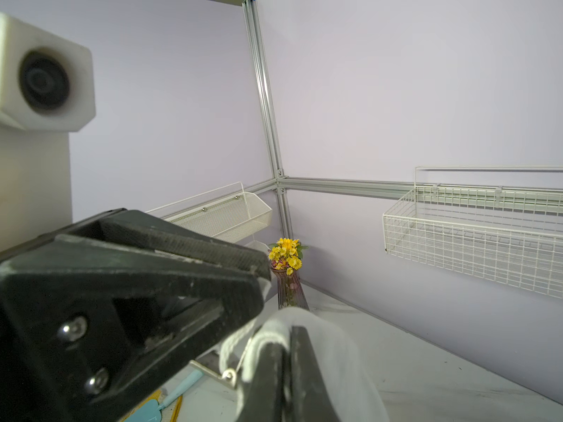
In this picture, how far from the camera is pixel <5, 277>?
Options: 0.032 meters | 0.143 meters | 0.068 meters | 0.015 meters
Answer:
0.068 meters
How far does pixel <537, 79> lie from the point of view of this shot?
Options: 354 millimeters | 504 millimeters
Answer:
354 millimeters
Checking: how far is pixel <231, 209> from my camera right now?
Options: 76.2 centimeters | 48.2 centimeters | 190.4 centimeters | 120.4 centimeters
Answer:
76.2 centimeters
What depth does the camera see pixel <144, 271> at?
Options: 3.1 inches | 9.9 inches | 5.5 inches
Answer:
3.1 inches
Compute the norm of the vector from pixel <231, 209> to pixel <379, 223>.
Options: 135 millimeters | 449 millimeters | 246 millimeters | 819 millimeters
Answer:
449 millimeters
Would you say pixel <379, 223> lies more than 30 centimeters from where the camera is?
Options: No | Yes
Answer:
Yes
